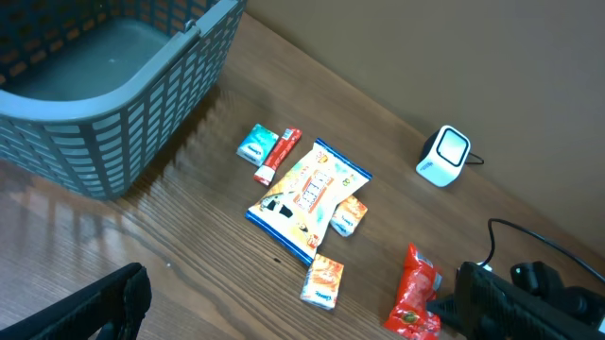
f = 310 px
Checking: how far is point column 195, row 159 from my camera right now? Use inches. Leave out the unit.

21.4

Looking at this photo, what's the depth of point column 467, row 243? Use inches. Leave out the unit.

27.4

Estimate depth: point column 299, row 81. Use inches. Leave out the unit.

29.4

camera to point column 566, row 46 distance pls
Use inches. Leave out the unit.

22.8

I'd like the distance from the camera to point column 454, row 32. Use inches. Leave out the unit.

25.3

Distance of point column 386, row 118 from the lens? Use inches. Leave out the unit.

31.7

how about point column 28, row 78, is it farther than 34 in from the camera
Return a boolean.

false

